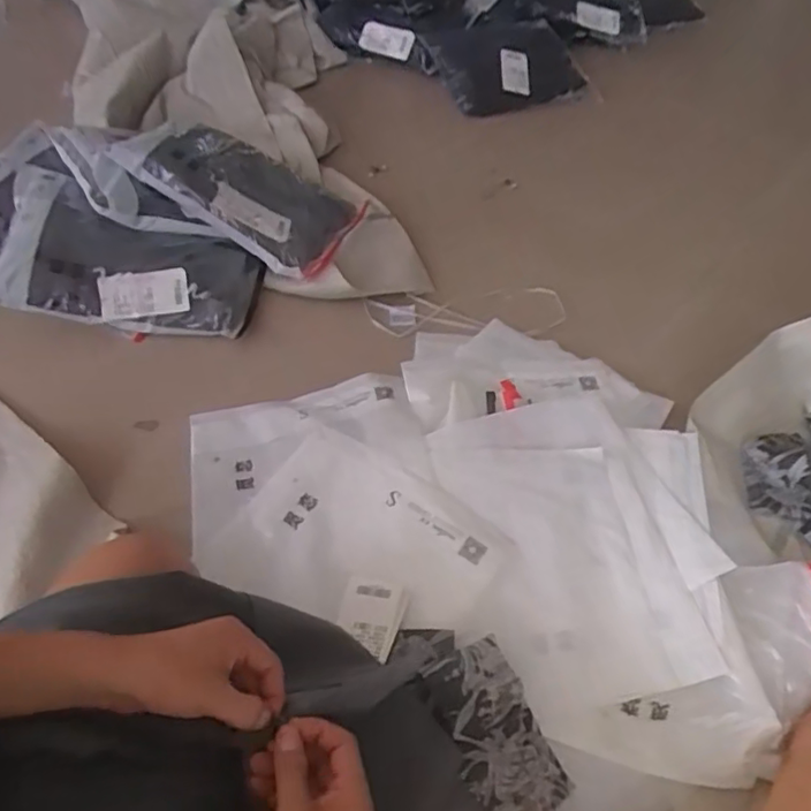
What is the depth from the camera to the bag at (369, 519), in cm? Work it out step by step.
Edge pixels: (211, 539), (486, 632)
Real size parallel to the image plane ≈ 33.4 cm
Size in the image = sqrt((486 - 211)^2 + (632 - 539)^2) = 290 px
Focal length ≈ 690 px
Distance from the camera = focal length * real size / size in the image = 690 * 33.4 / 290 = 79.5 cm
